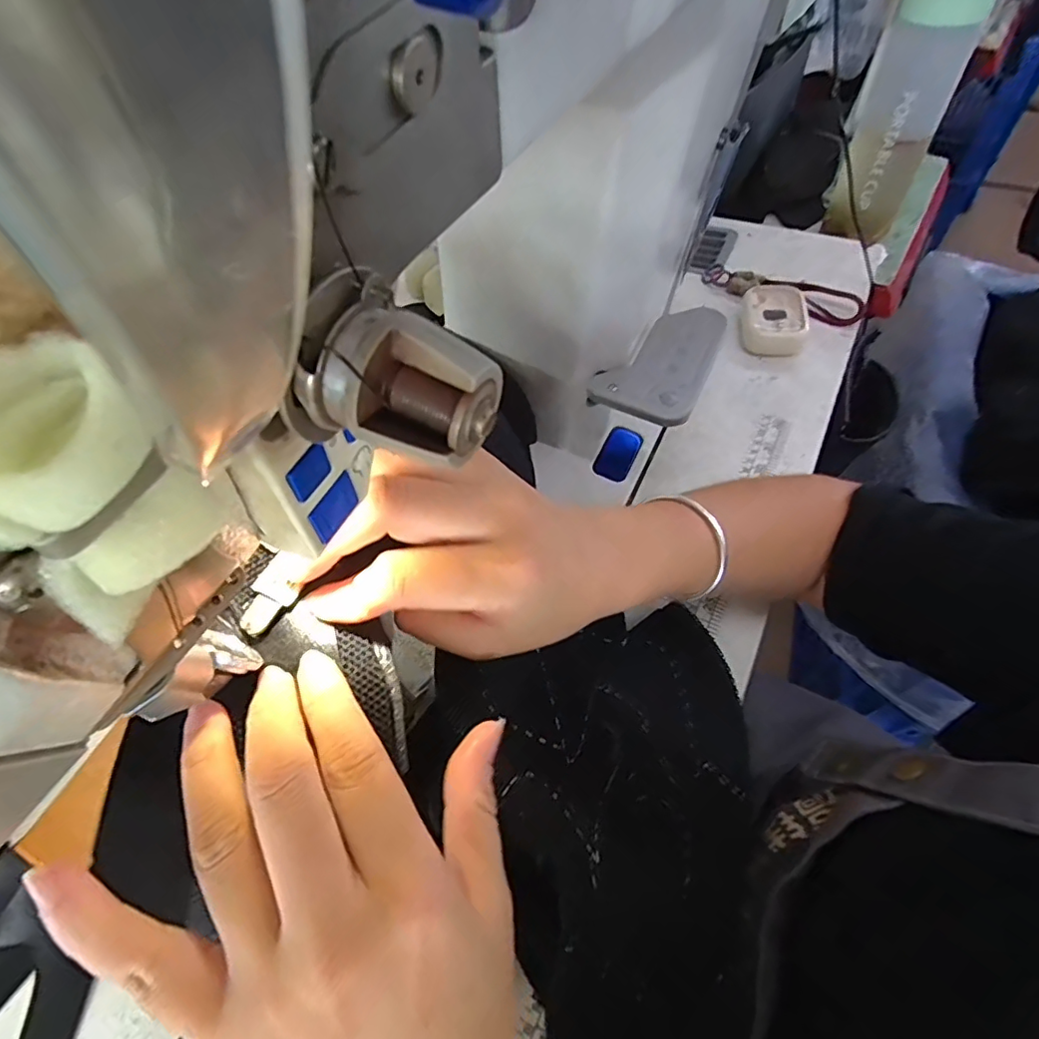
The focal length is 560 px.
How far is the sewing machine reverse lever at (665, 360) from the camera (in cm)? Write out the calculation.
Endpoints: (703, 306), (659, 426)
Real size ≈ 8.9 cm
Size in the image = √((703 - 659)² + (426 - 306)²) = 128 px
Depth = focal length × real size / size in the image = 560 × 8.9 / 128 = 38.9 cm
